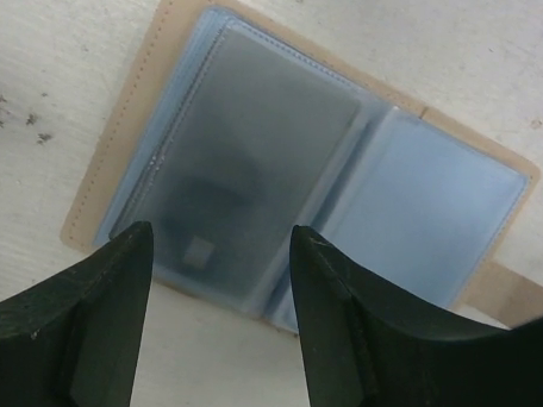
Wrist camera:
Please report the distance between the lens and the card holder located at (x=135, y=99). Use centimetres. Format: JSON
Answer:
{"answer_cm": 16}
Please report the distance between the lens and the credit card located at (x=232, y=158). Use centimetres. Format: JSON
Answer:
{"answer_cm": 17}
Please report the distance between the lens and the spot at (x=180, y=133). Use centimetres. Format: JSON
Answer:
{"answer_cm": 16}
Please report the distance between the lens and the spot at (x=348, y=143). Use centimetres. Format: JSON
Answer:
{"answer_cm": 17}
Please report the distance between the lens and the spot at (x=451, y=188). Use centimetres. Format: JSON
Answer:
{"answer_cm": 18}
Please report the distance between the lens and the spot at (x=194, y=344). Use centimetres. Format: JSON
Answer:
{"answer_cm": 19}
